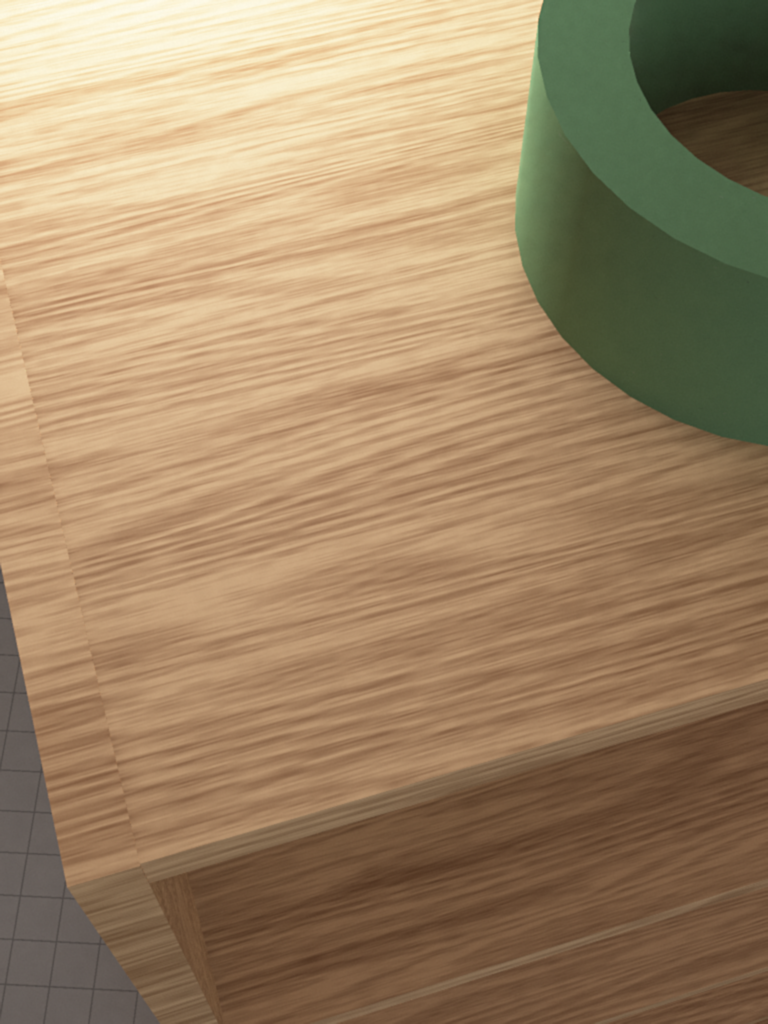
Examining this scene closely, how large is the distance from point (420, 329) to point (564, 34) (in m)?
0.062

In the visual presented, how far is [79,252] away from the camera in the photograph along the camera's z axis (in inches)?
12.06

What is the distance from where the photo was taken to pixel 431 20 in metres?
0.339

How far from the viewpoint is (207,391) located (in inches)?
11.42

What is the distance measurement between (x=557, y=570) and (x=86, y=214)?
0.125m

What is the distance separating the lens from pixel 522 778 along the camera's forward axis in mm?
444

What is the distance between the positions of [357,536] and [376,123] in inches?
3.99

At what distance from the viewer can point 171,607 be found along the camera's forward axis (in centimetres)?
26.8

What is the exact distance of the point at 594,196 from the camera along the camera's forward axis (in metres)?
0.259

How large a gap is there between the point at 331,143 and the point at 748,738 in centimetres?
23.1

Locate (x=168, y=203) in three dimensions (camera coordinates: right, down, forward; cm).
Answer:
(-4.5, -6.5, 31.3)

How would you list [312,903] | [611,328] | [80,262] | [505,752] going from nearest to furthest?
[505,752]
[611,328]
[80,262]
[312,903]

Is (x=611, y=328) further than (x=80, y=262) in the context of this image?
No

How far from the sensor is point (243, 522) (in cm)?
27.6

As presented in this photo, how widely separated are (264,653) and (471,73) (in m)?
0.145

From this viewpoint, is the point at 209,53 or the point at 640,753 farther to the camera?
the point at 640,753

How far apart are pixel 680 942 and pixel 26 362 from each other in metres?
0.415

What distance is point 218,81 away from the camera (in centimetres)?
32.9

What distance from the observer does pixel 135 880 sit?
25.1 cm

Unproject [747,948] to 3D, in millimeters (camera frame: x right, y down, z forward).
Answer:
(146, 176, 601)

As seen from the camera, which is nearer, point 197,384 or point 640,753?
point 197,384

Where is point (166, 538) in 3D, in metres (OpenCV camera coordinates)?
(-0.040, 0.005, 0.275)

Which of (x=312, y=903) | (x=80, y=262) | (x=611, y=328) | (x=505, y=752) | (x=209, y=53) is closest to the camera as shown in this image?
(x=505, y=752)
